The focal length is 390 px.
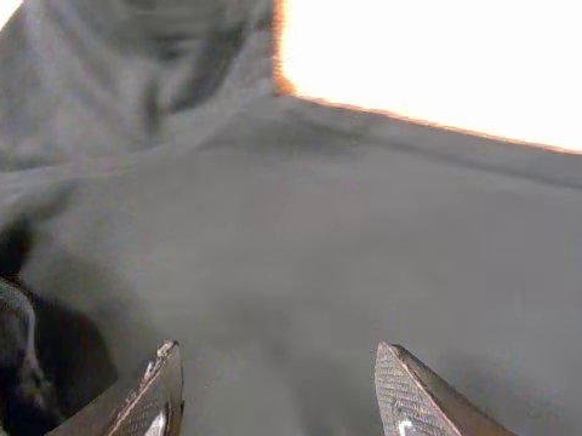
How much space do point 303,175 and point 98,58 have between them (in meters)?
0.124

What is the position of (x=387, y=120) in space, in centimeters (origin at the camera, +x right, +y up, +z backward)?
(4.0, 4.0, -16.2)

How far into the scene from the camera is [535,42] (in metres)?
0.161

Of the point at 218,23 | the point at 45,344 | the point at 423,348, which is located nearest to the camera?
the point at 423,348

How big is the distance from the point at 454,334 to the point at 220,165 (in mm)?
112

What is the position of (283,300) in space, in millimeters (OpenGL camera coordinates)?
(-3, -31, -149)

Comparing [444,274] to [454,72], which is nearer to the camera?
[444,274]

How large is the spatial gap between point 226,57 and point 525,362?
173mm

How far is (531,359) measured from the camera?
0.131 meters

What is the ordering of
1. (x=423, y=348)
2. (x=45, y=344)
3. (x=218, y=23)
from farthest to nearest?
(x=218, y=23) → (x=45, y=344) → (x=423, y=348)

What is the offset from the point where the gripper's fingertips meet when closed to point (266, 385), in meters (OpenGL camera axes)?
(-0.008, -0.026, -0.047)

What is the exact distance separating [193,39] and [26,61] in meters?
0.092

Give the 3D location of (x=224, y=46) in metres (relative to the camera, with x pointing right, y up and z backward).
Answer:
(-0.031, 0.081, -0.184)

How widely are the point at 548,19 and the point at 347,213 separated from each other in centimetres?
11.9

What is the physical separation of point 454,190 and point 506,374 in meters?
0.067

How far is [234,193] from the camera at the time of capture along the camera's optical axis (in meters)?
0.164

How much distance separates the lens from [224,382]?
0.144m

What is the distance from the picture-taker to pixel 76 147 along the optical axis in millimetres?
183

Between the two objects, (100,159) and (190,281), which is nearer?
(190,281)

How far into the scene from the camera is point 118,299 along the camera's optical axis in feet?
0.522

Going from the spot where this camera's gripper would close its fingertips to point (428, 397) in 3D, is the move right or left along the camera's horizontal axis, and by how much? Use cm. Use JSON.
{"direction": "right", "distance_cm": 2.4}

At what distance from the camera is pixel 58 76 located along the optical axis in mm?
195

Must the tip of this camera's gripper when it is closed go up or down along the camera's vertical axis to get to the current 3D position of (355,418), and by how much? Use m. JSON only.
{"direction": "down", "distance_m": 0.034}

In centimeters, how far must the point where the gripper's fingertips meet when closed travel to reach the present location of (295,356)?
5.1

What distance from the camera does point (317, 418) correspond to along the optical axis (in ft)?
0.448

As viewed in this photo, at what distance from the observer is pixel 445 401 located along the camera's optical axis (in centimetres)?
6.5
